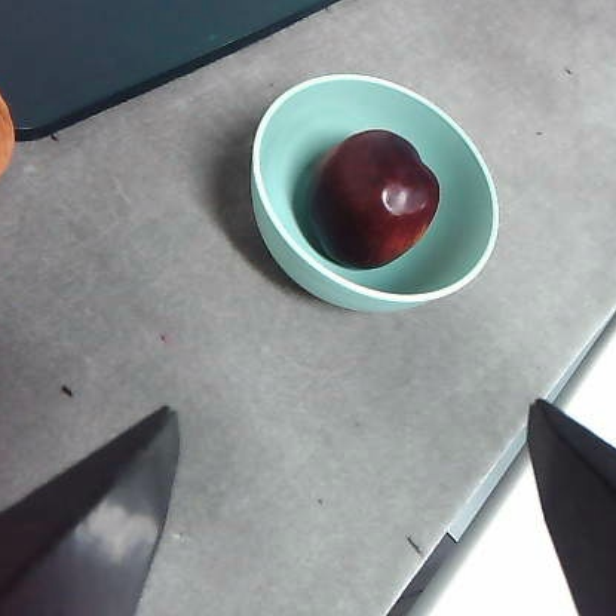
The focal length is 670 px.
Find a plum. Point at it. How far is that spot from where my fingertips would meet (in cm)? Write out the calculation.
Where the fingertips would meet: pixel (361, 422), depth ≈ 12.3 cm
Plum: pixel (376, 199), depth ≈ 30.7 cm
Ahead = object depth - fingertip depth = 30.7 - 12.3 = 18.4 cm
Right of the fingertips ≈ 0.8 cm
Down from the fingertips ≈ -5.8 cm
Straight-line distance = sqrt(ahead^2 + right^2 + down^2) = sqrt(18.4^2 + 0.8^2 + (-5.8)^2) = 19.3 cm
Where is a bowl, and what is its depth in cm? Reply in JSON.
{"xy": [302, 150], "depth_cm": 35.1}
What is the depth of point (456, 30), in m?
0.460
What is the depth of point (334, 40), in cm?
41.3
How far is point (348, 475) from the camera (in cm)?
29.7
